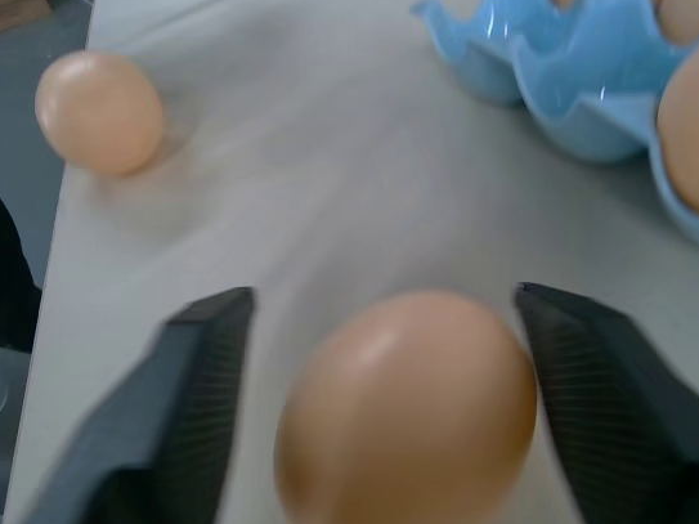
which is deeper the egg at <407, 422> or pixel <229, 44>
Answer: pixel <229, 44>
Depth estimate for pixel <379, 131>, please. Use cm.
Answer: Roughly 18.1cm from the viewpoint.
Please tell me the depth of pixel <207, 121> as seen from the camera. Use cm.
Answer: Pixel <207, 121> sits about 20.6cm away.
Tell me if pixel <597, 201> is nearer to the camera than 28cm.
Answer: Yes.
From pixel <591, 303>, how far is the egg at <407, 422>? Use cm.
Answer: Around 3.9cm, point to point.
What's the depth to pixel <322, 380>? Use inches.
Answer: Approximately 3.2in.
